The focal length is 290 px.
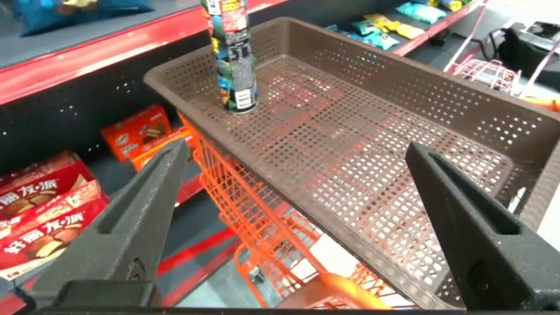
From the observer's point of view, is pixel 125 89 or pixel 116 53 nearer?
pixel 116 53

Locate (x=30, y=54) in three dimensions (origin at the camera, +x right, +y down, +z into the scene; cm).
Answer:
(-32.7, -14.2, 38.2)

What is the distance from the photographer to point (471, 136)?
454mm

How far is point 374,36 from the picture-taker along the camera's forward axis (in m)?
1.081

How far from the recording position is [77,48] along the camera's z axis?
1.319 ft

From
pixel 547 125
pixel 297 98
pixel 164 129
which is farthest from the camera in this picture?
pixel 164 129

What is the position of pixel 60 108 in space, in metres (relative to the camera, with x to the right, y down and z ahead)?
(-0.477, -0.116, 0.637)

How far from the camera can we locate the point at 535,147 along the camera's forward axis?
0.391m

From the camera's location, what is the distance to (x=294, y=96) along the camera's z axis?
549 millimetres

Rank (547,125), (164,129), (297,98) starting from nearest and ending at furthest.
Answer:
(547,125), (297,98), (164,129)

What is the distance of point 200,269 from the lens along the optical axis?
96.8cm

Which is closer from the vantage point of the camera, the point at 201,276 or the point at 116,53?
the point at 116,53

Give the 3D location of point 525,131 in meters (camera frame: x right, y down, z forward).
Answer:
(0.354, -0.041, 0.399)

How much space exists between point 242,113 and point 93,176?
439 mm

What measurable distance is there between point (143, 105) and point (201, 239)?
19.84 inches

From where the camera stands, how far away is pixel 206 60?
540 millimetres

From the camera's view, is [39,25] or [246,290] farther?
[246,290]

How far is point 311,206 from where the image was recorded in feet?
0.974

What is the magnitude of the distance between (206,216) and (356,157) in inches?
29.77

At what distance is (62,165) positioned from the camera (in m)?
0.645

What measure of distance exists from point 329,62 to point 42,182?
0.669 meters

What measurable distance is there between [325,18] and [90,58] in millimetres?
829

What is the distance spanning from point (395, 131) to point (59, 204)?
668mm
